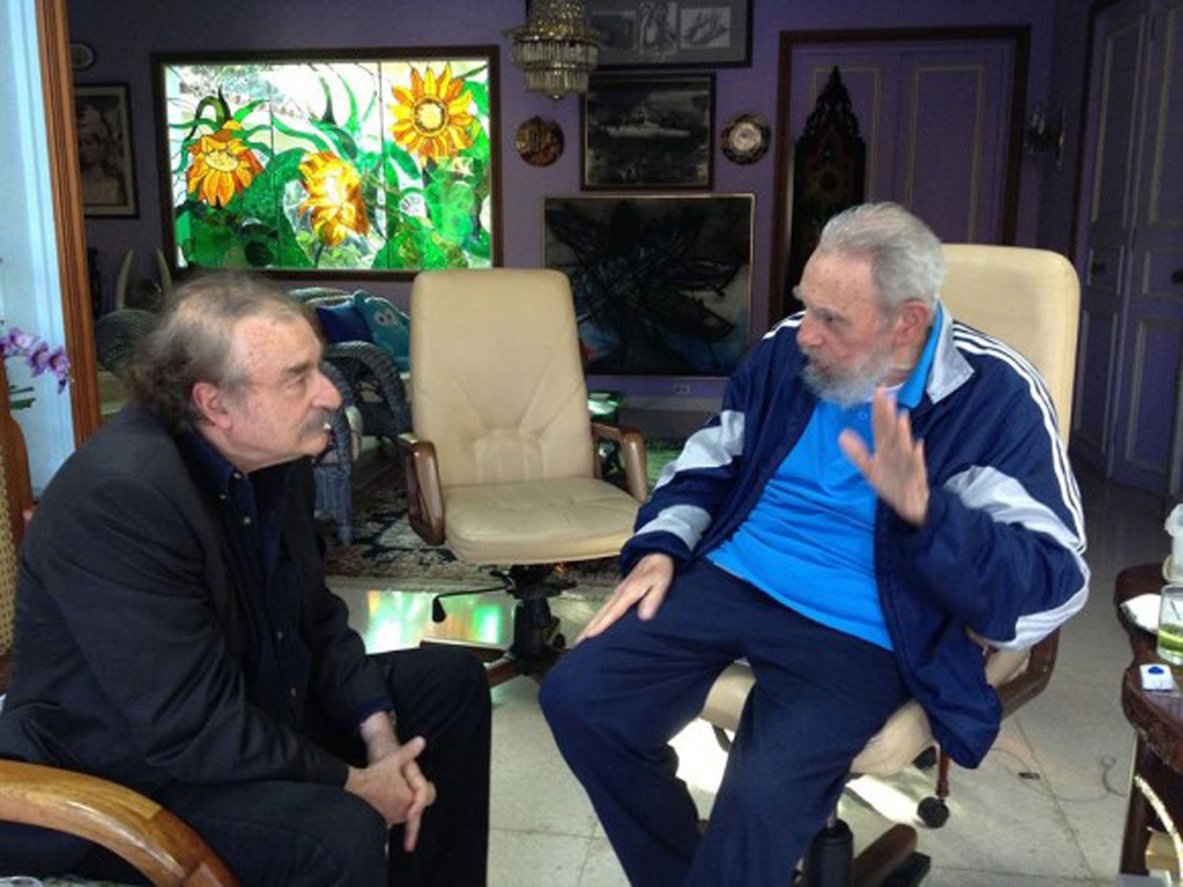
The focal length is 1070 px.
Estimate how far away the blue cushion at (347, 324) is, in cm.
543.4
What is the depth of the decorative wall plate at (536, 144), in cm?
656.2
